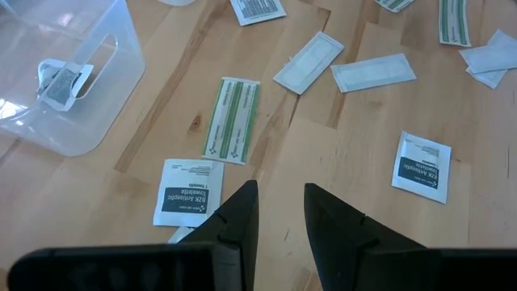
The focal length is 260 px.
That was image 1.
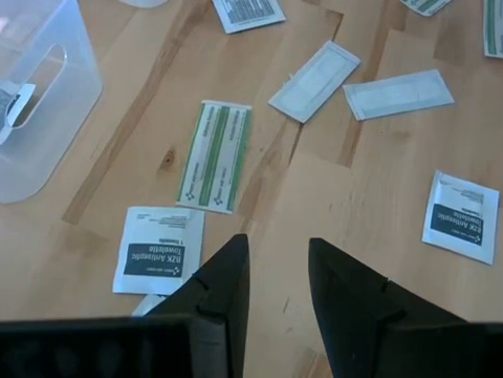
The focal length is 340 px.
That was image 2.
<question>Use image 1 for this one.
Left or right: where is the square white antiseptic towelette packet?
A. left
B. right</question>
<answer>B. right</answer>
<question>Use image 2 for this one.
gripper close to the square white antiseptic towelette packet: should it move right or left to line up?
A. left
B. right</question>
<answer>B. right</answer>
